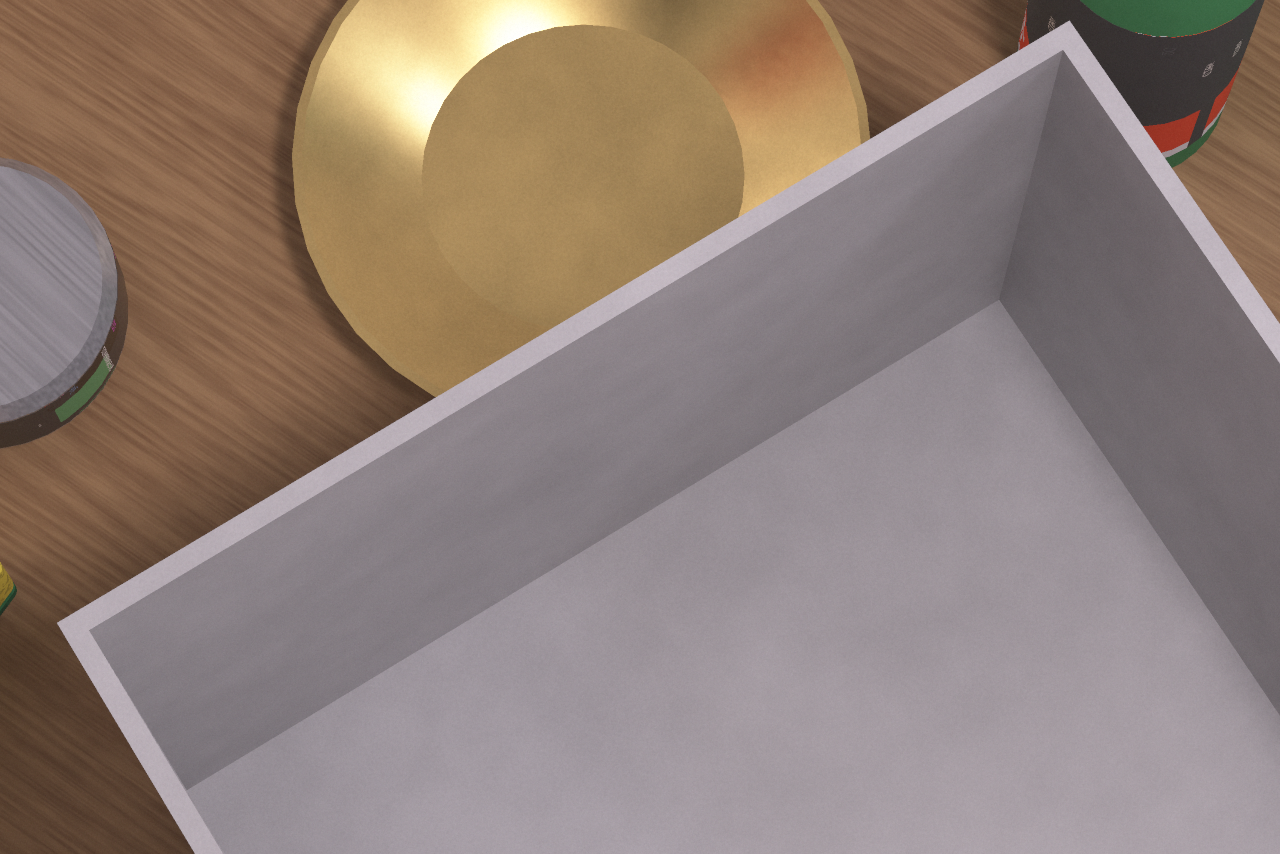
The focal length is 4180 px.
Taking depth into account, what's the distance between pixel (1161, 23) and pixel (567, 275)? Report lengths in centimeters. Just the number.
21.5
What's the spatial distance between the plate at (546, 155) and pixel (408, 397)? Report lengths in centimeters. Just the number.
8.7
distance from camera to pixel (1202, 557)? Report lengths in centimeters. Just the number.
122.8
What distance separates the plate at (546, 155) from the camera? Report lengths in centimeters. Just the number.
129.5
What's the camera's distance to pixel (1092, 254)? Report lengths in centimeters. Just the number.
115.6
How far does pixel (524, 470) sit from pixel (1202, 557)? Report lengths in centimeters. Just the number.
21.8
